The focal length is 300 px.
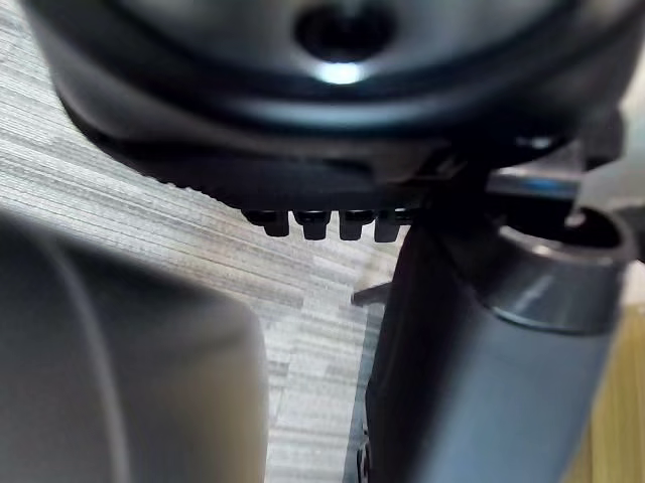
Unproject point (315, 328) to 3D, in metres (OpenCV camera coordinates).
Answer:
(-0.034, 0.130, 0.544)

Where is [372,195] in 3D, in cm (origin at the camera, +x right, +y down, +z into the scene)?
(0.8, -1.3, 6.3)

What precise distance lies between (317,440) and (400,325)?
21.28 inches

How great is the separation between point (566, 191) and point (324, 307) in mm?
524

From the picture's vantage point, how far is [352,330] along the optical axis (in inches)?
22.54

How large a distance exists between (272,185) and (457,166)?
3.6 centimetres

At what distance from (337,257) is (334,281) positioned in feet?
0.16

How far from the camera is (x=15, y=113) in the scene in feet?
1.38

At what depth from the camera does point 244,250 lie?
20.39 inches

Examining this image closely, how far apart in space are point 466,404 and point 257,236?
1.679ft

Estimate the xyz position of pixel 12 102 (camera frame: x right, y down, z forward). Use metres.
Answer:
(-0.463, -0.223, 0.419)

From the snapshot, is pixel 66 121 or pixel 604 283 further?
pixel 66 121

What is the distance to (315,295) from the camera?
0.56 metres

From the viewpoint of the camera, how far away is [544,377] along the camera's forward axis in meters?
0.04

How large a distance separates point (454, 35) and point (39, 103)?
0.63 meters

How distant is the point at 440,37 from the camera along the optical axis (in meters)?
0.04

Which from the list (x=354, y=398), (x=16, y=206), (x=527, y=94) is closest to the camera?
(x=527, y=94)

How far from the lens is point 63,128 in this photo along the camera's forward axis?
0.44 metres

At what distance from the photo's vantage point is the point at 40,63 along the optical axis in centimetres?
44.3

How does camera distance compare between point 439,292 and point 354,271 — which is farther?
point 354,271

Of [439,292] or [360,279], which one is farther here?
[360,279]

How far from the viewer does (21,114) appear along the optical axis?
42.2 centimetres

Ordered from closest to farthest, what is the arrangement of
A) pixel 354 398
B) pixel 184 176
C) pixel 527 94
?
pixel 527 94
pixel 184 176
pixel 354 398
